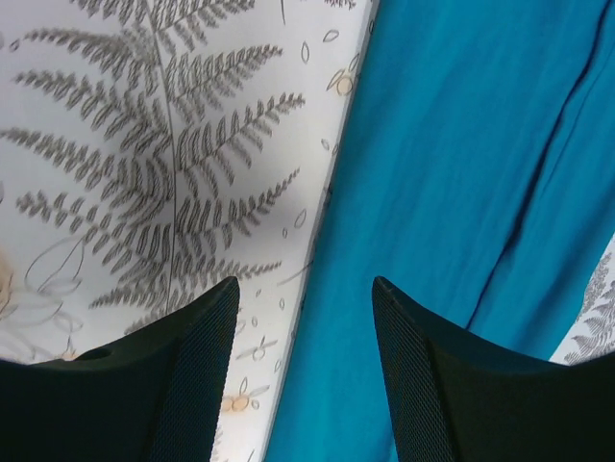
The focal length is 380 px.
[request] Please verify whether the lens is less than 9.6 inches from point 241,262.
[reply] yes
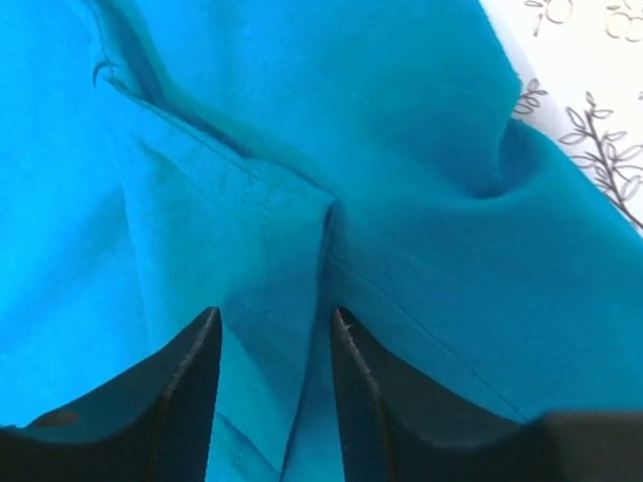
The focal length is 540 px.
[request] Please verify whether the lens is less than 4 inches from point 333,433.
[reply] no
